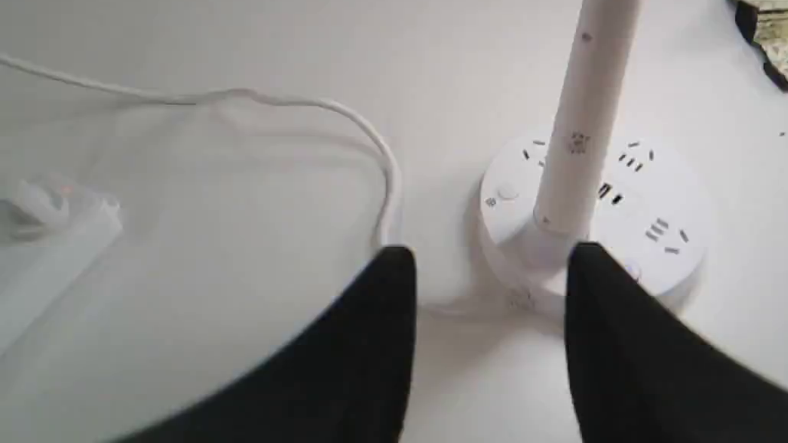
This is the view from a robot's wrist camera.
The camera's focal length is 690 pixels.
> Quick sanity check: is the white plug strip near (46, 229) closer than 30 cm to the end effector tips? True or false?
false
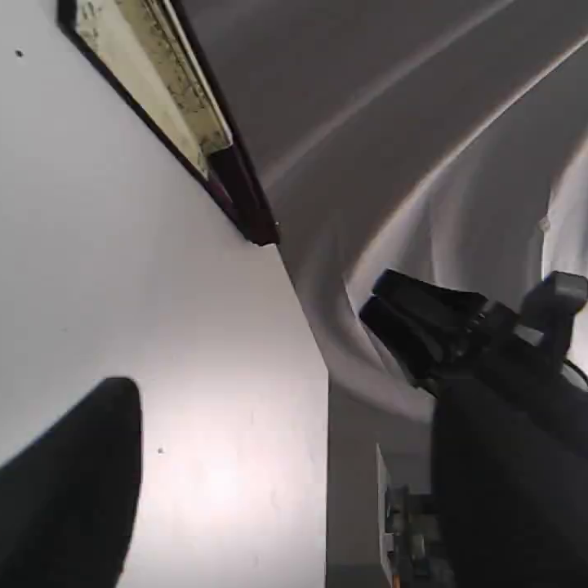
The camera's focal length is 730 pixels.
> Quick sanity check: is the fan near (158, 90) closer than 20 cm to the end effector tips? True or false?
false
